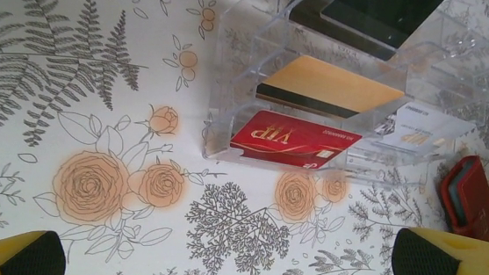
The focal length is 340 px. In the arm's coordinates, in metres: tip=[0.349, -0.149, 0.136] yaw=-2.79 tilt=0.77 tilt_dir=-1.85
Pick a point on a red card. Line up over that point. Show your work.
Red card: pixel (274, 137)
Where the gripper would land: (123, 207)
Gap right in the image ≈ 0.084 m
Gap up in the image ≈ 0.041 m
Image right, in the arm's axes = (cos(yaw), sin(yaw)) = (cos(-2.79), sin(-2.79)) = (-0.939, -0.344)
Image up, in the arm's axes = (-sin(yaw), cos(yaw)) = (0.344, -0.939)
Move = gap right × image right + gap up × image up = 0.084 × (-0.939, -0.344) + 0.041 × (0.344, -0.939) = (-0.065, -0.067) m
Target = tip + move = (0.349, -0.149) + (-0.065, -0.067) = (0.284, -0.216) m
Length of the move = √((-0.065)² + (-0.067)²) = 0.093 m
Lined up to begin with (within 0.02 m)? 0.093 ≥ 0.02, so no
